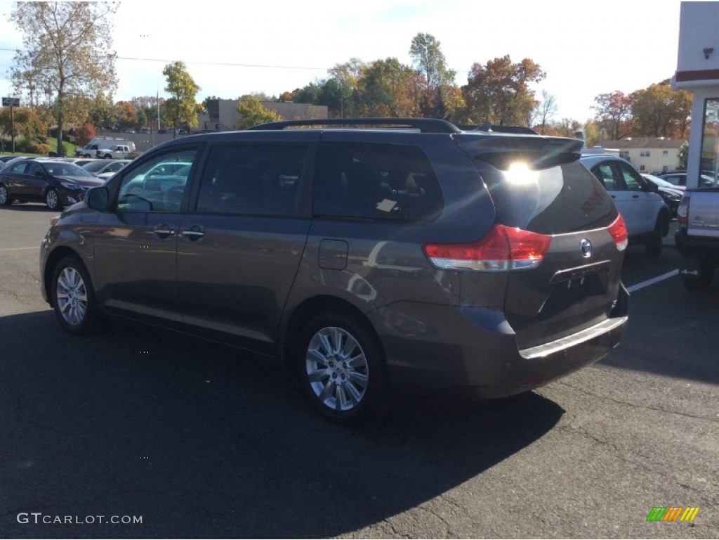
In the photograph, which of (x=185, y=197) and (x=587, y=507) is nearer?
(x=587, y=507)

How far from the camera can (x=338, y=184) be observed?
507 cm

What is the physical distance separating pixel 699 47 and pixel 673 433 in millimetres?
12837

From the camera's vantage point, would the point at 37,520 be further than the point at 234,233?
No

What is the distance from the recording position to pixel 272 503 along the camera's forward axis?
3.94 metres

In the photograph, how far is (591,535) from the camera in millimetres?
3656

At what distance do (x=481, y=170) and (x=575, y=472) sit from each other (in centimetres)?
182

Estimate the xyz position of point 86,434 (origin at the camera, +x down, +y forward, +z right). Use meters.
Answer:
(1.03, 4.76, -1.71)

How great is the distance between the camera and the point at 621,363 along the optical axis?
6496 mm

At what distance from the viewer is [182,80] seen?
50031 mm

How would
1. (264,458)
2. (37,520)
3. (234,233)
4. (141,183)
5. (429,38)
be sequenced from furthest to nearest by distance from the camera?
(429,38)
(141,183)
(234,233)
(264,458)
(37,520)

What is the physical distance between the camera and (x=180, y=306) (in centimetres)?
594

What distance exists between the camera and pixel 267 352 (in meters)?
5.37

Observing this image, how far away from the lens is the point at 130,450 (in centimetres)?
454

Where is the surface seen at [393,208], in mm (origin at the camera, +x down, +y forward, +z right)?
(-383, 4742, 212)

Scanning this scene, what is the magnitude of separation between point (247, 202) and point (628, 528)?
10.8 ft

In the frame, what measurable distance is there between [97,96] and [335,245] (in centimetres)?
4100

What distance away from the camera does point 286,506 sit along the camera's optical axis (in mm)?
3924

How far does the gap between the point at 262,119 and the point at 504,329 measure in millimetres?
45829

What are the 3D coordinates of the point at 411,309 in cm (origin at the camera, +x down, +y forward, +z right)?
(23, 449, 30)

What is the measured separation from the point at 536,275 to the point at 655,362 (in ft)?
8.89

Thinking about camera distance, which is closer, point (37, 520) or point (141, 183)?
point (37, 520)

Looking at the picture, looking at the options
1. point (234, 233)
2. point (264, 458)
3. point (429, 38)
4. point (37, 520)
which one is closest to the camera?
point (37, 520)
